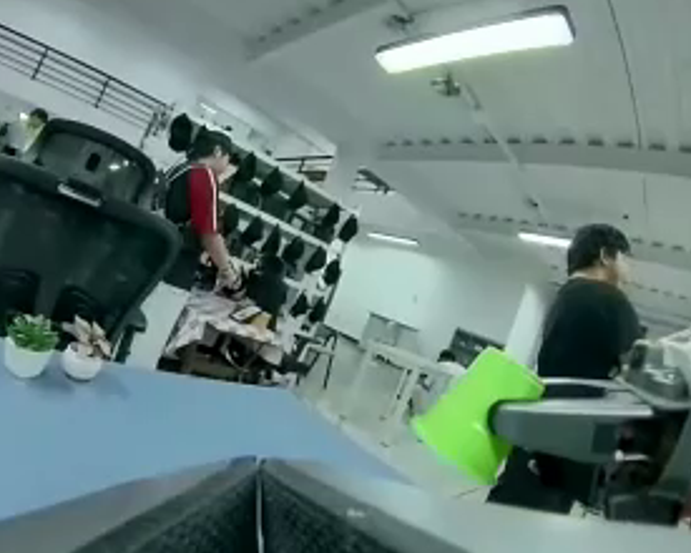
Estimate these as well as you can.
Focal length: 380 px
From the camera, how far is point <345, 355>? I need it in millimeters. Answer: 5201
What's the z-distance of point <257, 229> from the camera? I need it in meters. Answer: 2.856
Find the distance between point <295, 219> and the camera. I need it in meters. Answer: 3.271
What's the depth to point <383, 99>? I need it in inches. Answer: 130.4
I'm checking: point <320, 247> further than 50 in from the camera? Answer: Yes
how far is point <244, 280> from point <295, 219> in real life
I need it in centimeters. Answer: 77.7
